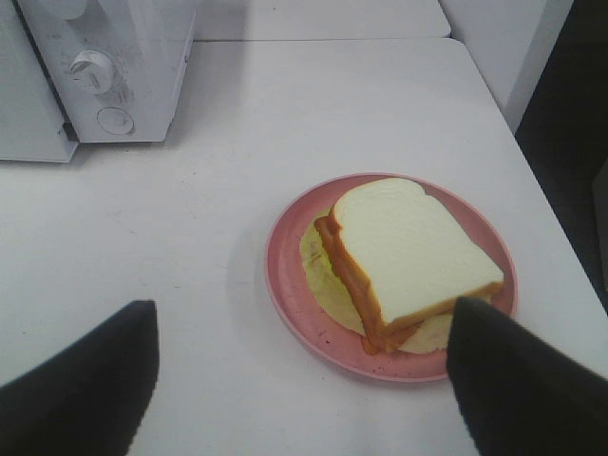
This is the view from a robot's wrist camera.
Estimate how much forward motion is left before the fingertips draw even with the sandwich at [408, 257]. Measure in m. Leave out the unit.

0.234

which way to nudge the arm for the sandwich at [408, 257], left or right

right

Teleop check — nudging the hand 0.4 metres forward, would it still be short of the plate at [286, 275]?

no

